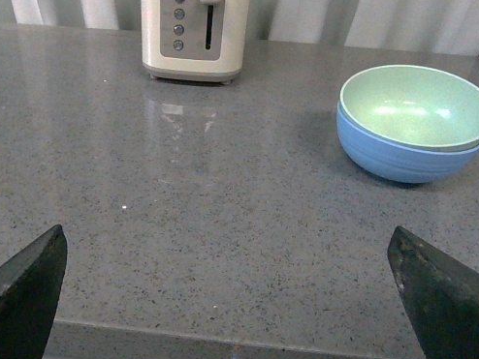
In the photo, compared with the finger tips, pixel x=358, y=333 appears lower.
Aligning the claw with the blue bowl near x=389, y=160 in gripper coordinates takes 0.178 m to the right and 0.110 m down.
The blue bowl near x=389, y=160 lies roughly 0.311 m from the fingertips.
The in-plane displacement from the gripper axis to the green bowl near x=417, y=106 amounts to 0.248 m to the right and 0.095 m down.
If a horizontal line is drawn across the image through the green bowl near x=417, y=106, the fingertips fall below it.
